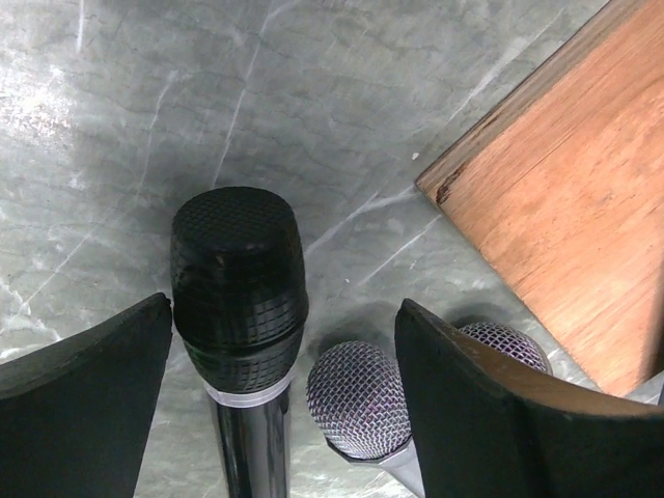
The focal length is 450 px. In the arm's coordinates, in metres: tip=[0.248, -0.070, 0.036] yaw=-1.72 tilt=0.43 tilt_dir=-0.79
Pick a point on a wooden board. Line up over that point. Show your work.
Wooden board: pixel (563, 184)
Where the gripper would land: (283, 304)
Error right in the picture: about 0.114 m
Error up in the picture: about 0.027 m
Picture right, in the arm's axes = (cos(yaw), sin(yaw)) = (cos(-1.72), sin(-1.72)) = (-0.149, -0.989)
Picture up, in the arm's axes = (-sin(yaw), cos(yaw)) = (0.989, -0.149)
Move = error right * picture right + error up * picture up = 0.114 * (-0.149, -0.989) + 0.027 * (0.989, -0.149) = (0.010, -0.117) m
Target = tip + move = (0.248, -0.070) + (0.010, -0.117) = (0.258, -0.187) m
Distance to move = sqrt(0.010^2 + (-0.117)^2) = 0.117 m
Lined up already (within 0.02 m)? 0.117 >= 0.02, so no
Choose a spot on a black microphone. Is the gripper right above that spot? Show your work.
Black microphone: pixel (240, 296)
Where the gripper would land: (283, 304)
Error right in the picture: about -0.015 m
Error up in the picture: about 0.015 m
Picture right, in the arm's axes = (cos(yaw), sin(yaw)) = (cos(-1.72), sin(-1.72)) = (-0.149, -0.989)
Picture up, in the arm's axes = (-sin(yaw), cos(yaw)) = (0.989, -0.149)
Move = error right * picture right + error up * picture up = -0.015 * (-0.149, -0.989) + 0.015 * (0.989, -0.149) = (0.017, 0.013) m
Target = tip + move = (0.248, -0.070) + (0.017, 0.013) = (0.265, -0.057) m
Distance to move = sqrt(0.017^2 + 0.013^2) = 0.021 m
Lined up (within 0.02 m)? 0.021 >= 0.02, so no
